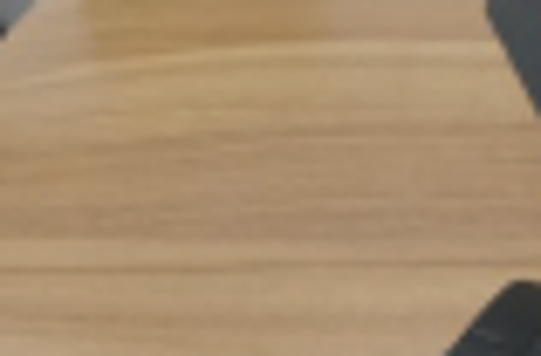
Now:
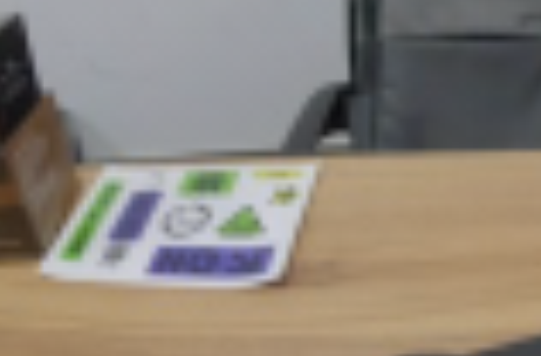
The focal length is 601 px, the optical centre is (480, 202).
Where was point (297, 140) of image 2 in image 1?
out of view
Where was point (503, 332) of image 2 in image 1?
out of view
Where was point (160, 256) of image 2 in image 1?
out of view
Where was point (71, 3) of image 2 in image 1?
out of view
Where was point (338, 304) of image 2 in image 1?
out of view
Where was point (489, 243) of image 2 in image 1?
out of view
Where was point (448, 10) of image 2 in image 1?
out of view
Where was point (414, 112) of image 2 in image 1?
out of view
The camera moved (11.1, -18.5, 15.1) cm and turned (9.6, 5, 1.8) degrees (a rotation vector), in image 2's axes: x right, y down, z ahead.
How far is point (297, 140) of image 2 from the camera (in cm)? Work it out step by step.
Match in image 1: out of view, so can't triangulate
Depth: about 75.6 cm
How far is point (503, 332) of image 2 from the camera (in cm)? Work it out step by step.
Match in image 1: out of view, so can't triangulate
Depth: about 34.3 cm
